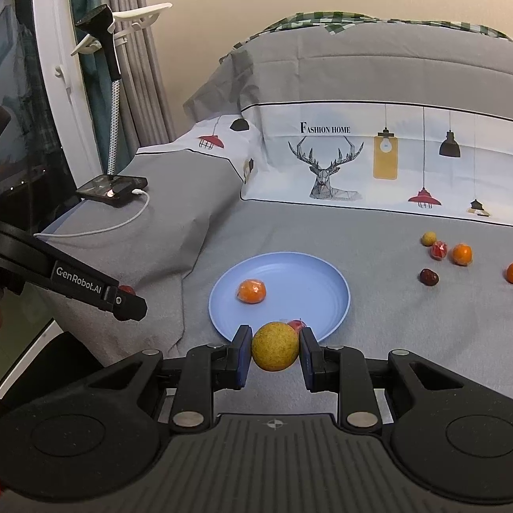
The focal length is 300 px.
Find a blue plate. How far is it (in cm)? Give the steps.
Location: (306, 287)
Endpoints: (210, 295), (350, 296)
Span in the image = sqrt((350 - 210)^2 + (296 - 295)^2) = 140 px
Real span ≈ 20.1 cm
Distance from the camera = focal length * real span / span in the image = 300 * 20.1 / 140 = 43.1 cm
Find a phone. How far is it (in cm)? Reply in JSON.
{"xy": [113, 189], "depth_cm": 43.2}
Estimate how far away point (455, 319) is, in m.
0.356
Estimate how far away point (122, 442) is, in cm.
4.5
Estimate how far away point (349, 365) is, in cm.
8.6
